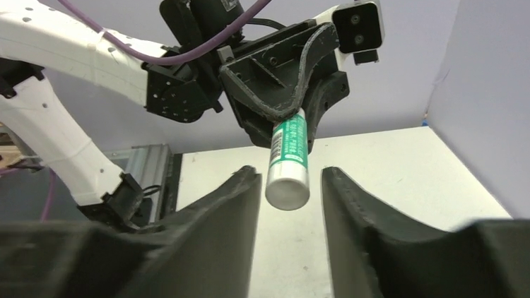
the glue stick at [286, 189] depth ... 13 cm
